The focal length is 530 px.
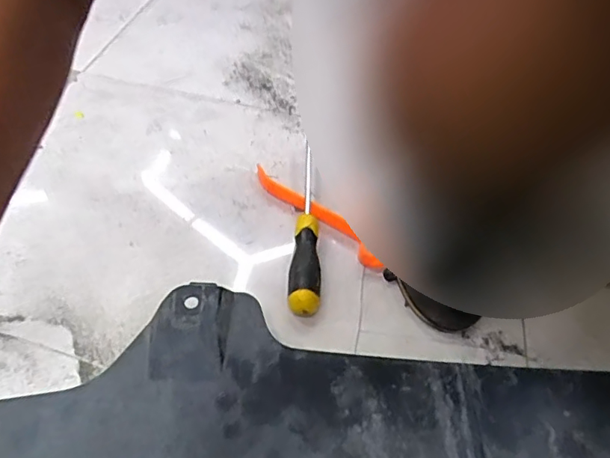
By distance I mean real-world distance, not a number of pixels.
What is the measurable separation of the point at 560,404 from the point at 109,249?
0.454 meters

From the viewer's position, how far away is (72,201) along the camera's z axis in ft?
1.953

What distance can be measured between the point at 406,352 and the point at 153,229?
11.43 inches

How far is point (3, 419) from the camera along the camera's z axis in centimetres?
40.2

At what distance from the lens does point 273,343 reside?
0.459 meters

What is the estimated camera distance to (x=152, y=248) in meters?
0.549

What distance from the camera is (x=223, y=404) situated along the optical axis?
1.392ft

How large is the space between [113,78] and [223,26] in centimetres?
24.2

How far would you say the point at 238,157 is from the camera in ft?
2.178

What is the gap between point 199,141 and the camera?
0.674 m

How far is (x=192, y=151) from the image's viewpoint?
2.162ft

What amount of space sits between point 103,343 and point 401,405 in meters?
0.266

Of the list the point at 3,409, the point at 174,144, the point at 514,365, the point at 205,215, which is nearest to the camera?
the point at 3,409

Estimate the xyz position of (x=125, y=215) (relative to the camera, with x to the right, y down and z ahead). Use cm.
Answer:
(-19.6, -1.4, 57.5)

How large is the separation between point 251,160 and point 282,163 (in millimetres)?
39

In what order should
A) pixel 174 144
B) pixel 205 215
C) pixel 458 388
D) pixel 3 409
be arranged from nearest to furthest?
pixel 3 409 → pixel 458 388 → pixel 205 215 → pixel 174 144

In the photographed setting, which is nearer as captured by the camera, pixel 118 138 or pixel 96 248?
pixel 96 248

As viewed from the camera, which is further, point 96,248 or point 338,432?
point 96,248

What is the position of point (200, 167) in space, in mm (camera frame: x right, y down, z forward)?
(-127, -75, 642)

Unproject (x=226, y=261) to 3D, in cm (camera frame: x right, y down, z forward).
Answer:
(-8.1, 3.3, 54.3)

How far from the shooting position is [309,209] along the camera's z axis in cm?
57.4

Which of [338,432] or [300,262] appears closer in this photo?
[338,432]

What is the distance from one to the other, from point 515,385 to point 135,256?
383mm
